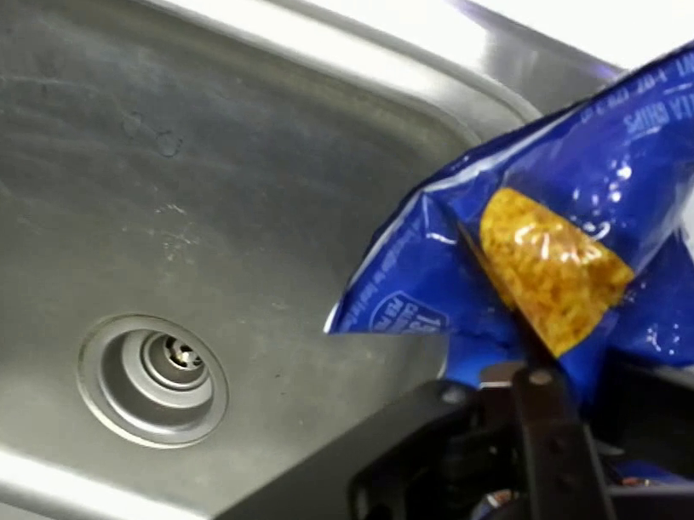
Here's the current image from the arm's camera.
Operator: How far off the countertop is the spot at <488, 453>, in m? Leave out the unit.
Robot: 0.146
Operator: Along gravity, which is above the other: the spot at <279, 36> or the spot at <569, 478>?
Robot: spot at <569, 478>
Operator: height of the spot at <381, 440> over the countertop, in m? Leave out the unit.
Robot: 0.158
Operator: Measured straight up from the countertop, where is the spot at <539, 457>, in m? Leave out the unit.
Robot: 0.169
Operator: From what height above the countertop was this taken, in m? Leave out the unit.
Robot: 0.243
